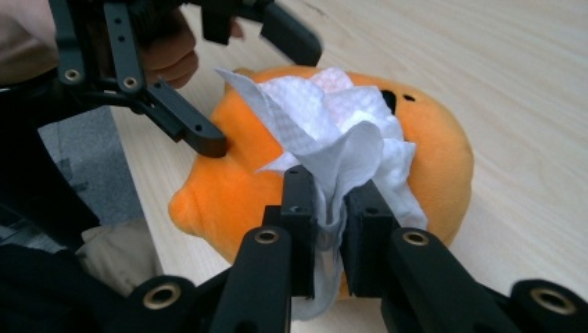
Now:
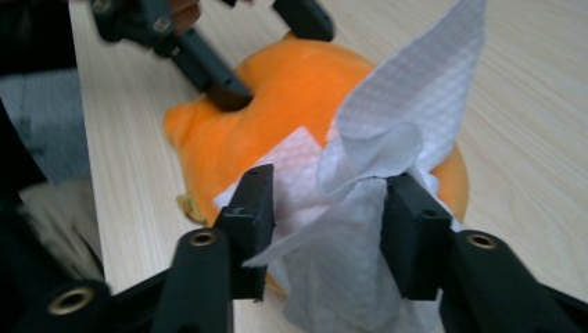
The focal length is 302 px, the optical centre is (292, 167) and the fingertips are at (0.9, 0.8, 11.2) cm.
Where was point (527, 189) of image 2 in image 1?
[556, 156]
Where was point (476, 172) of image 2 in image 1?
[500, 148]
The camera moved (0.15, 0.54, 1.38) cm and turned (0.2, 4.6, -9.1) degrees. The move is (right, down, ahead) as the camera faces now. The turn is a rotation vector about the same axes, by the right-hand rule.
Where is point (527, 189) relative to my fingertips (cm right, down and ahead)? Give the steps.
Match in image 1: (556, 156)
Lens distortion: small, but the point shifts too little to triangulate reliably
Estimated depth ≈ 20.1 cm
Right of the camera ≈ 15.8 cm
Down from the camera ≈ 1.5 cm
From the fingertips = (right, down, depth) − fingertips = (15.8, 1.5, 20.1) − (0.9, 0.8, 11.2) = (14.9, 0.7, 8.9) cm
Would the fingertips close on that exact spot? no
